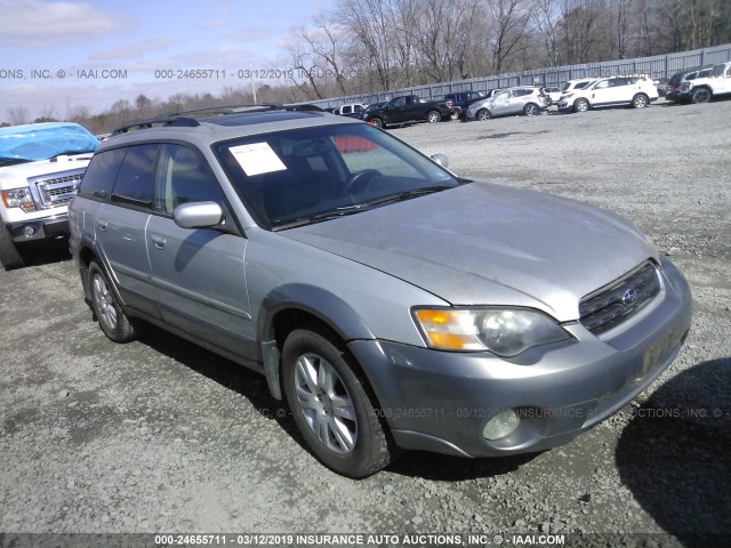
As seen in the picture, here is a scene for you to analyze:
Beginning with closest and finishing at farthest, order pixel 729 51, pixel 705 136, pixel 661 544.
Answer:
1. pixel 661 544
2. pixel 705 136
3. pixel 729 51

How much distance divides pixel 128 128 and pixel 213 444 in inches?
113

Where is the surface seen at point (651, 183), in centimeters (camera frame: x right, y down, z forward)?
(437, -139, 934)

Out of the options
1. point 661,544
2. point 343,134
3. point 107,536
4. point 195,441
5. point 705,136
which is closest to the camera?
point 661,544

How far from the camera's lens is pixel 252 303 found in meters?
3.26

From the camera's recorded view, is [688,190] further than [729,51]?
No

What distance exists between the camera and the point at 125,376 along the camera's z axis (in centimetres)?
461

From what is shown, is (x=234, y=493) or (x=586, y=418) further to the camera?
(x=234, y=493)

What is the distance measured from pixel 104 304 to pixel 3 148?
5.70 meters

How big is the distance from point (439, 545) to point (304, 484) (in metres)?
0.80

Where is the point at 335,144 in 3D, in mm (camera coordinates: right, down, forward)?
(-204, -873, 4117)

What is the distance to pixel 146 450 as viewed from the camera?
3539mm

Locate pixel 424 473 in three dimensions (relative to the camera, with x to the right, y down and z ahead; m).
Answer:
(0.29, 0.99, 3.05)

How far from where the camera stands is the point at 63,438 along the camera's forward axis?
379 cm

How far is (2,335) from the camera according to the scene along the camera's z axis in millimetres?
6043

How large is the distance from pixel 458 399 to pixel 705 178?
28.1 ft

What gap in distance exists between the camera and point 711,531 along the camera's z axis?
7.99 ft

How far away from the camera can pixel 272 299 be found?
3078 millimetres

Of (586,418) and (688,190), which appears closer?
(586,418)

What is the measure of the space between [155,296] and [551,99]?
3303cm

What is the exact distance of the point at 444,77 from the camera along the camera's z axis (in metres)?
71.9

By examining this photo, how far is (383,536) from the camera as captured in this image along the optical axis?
2.66m

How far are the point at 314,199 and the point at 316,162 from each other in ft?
1.26
